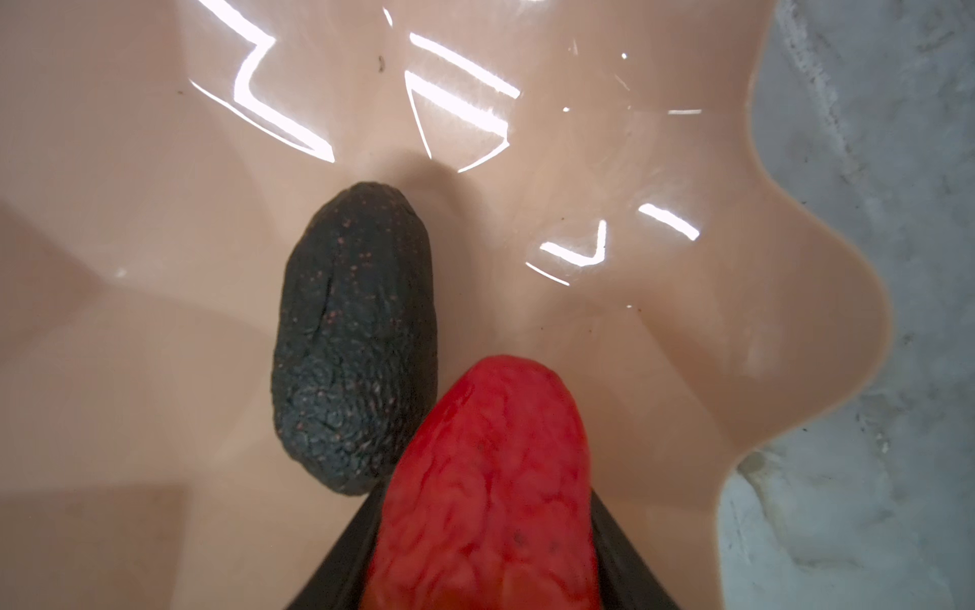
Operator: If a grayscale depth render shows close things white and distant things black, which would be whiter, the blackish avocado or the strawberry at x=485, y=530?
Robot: the strawberry
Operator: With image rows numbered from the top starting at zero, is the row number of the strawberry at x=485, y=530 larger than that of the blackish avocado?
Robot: yes
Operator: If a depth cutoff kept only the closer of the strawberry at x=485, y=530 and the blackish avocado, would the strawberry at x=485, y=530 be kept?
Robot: yes
